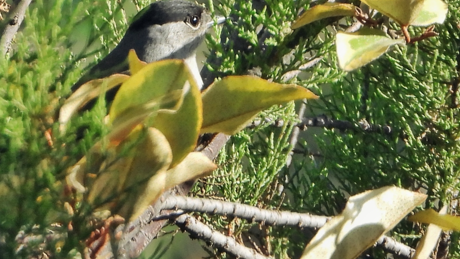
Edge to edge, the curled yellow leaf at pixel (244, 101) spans 1.6 cm.
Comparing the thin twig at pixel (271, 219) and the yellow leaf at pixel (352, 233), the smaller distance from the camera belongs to the yellow leaf.
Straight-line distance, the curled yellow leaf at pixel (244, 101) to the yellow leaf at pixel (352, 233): 5.8 cm.
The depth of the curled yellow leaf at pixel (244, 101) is 34.3 cm.
